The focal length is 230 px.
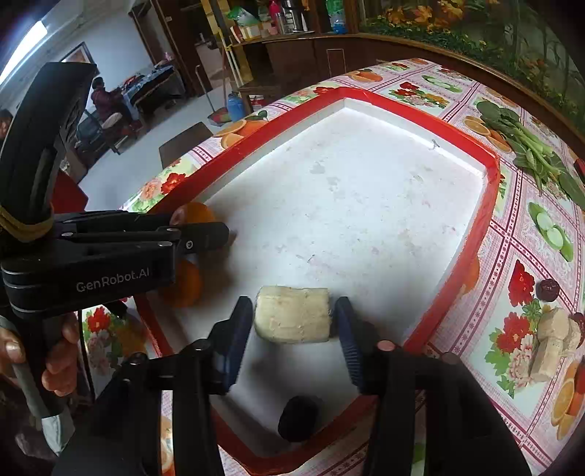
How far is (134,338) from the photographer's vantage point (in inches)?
5.43

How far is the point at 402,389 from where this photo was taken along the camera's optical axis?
0.05 metres

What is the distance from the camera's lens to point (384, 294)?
125 millimetres

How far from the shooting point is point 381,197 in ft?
0.53

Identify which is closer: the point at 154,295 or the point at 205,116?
the point at 154,295

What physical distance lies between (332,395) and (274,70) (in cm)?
174.8

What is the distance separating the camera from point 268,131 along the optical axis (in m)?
0.20

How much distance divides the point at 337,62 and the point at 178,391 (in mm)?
1493

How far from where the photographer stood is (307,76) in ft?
3.68

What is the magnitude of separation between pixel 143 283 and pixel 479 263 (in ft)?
0.65

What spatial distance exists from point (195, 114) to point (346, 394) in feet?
9.79

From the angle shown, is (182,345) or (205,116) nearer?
(182,345)

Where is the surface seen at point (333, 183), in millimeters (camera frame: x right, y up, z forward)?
(35, 49, 177)

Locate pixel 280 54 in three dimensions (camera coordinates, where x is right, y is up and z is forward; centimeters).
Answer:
(-6.7, 124.3, 108.5)

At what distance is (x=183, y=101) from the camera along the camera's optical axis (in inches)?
108.35

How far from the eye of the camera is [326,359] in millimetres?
113

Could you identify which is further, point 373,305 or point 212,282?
point 212,282
